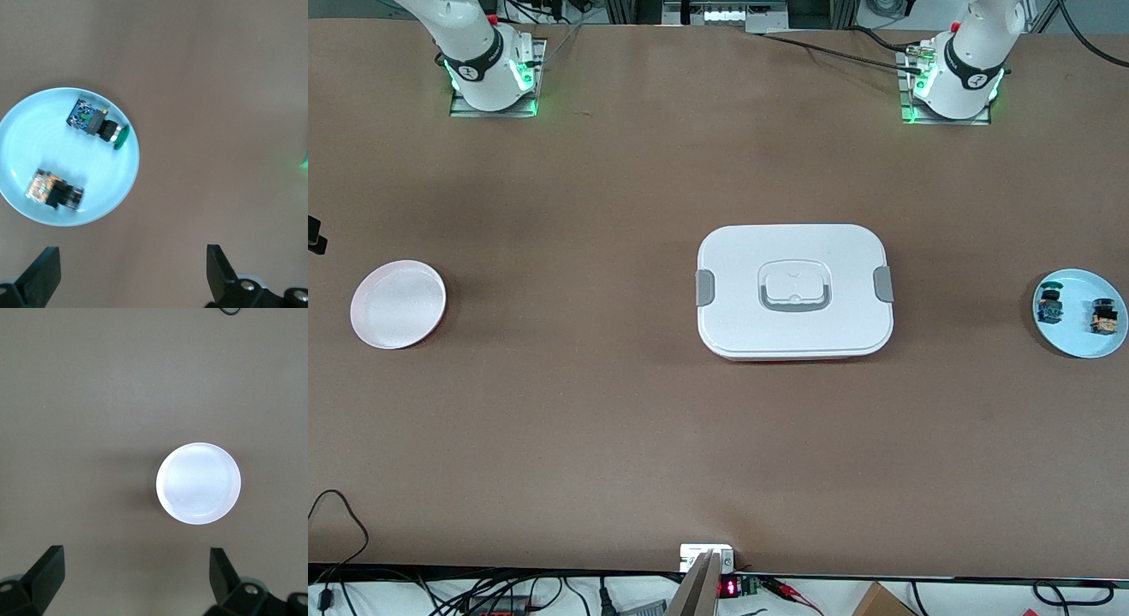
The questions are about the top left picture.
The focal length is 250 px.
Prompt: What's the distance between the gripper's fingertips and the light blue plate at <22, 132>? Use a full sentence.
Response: Right now, the light blue plate at <22, 132> is 23.0 cm from the gripper tips.

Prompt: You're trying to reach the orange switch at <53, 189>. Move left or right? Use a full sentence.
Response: Measured against the claw, the orange switch at <53, 189> lies left.

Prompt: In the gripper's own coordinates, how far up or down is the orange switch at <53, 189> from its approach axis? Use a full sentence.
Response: Measured in the wrist cam image, the orange switch at <53, 189>'s vertical distance from the end effector's aim line is 0.7 cm up.

